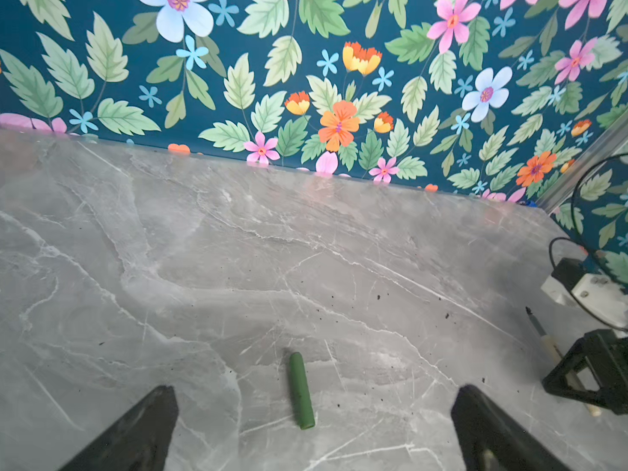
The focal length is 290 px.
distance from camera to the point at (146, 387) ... 9.2 inches
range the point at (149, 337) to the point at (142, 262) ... 3.3 inches
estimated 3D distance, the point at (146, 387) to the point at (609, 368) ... 16.2 inches
